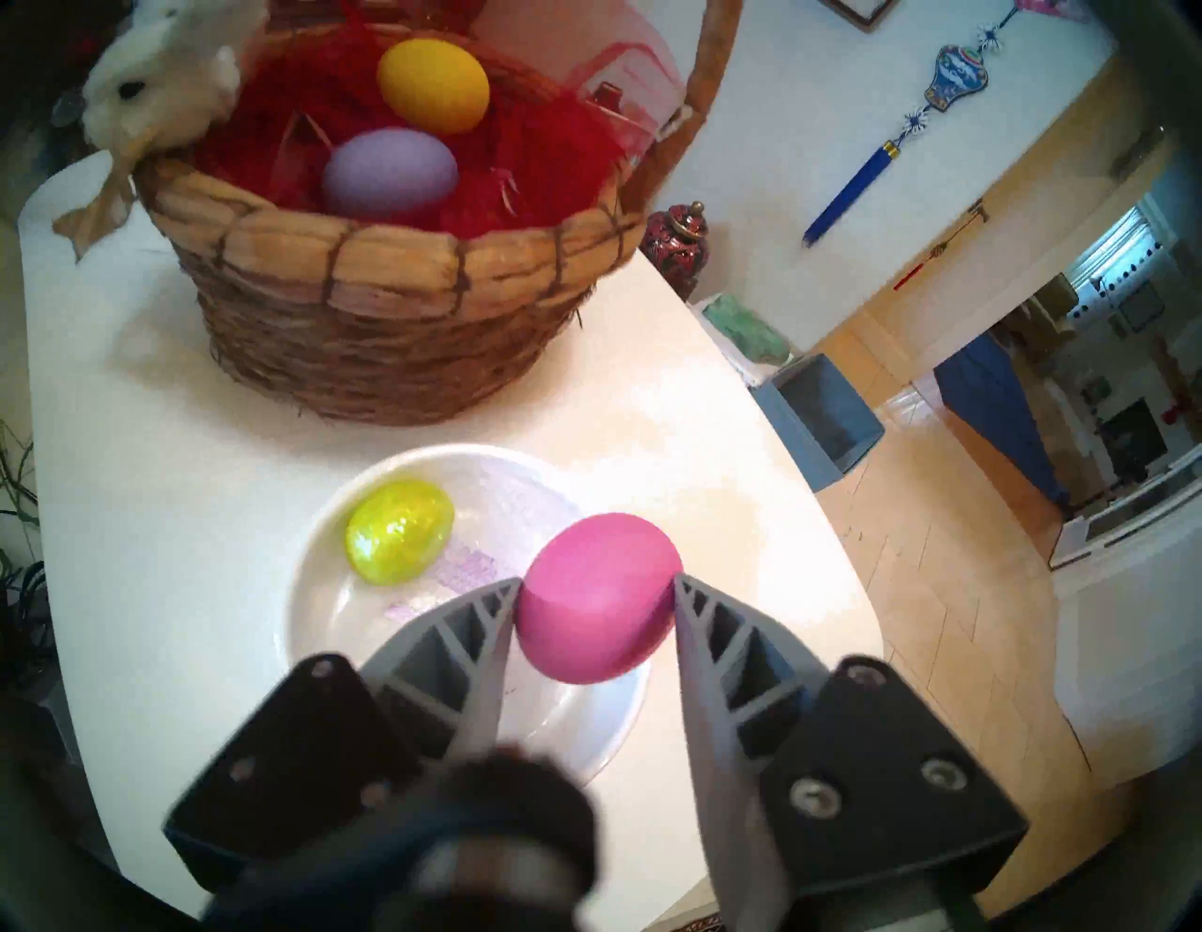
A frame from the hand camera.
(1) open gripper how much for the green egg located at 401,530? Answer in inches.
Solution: Something like 1.7 inches.
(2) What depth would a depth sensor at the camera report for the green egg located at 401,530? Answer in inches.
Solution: Roughly 6.4 inches from the viewpoint.
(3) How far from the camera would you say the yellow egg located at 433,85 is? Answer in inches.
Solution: Depth: 6.7 inches.
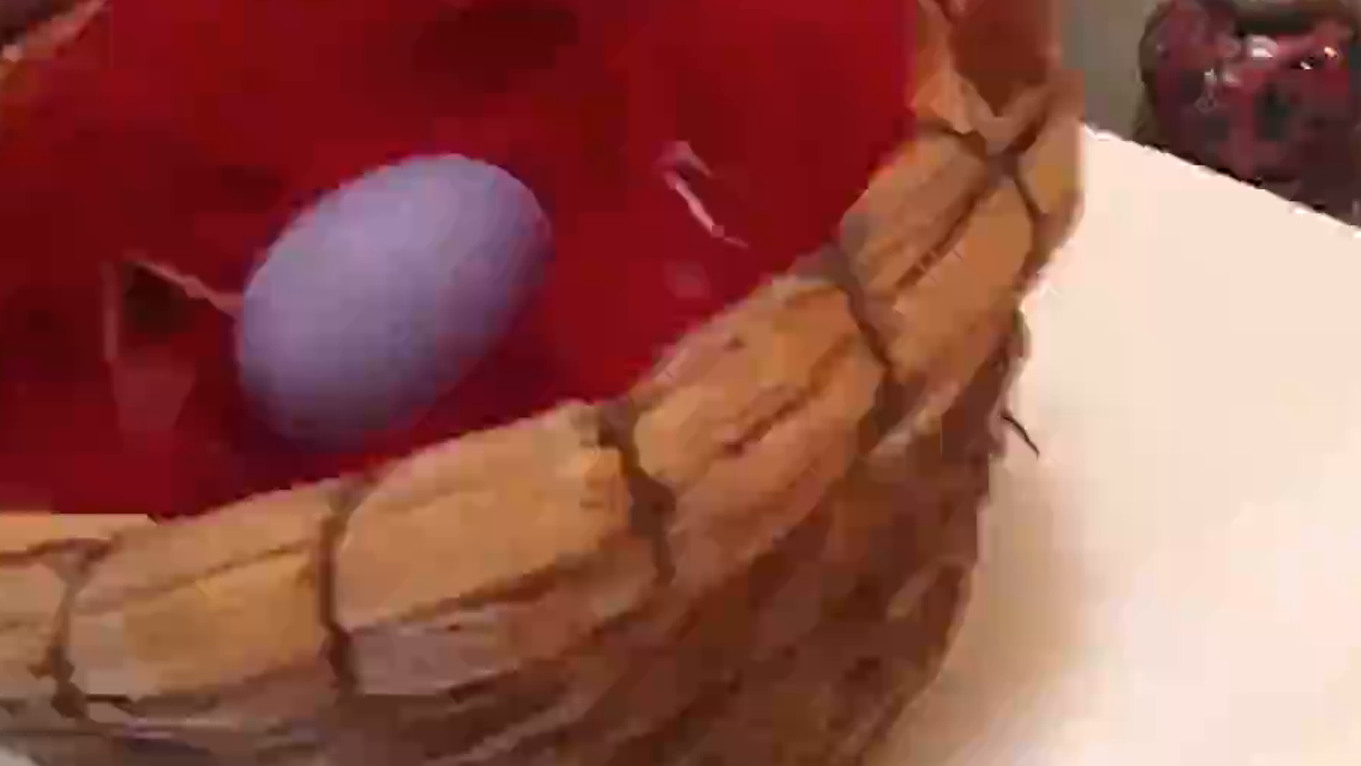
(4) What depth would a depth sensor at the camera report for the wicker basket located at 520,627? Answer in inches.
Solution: Roughly 7.1 inches from the viewpoint.
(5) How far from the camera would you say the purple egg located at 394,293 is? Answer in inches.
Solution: Depth: 8.4 inches.
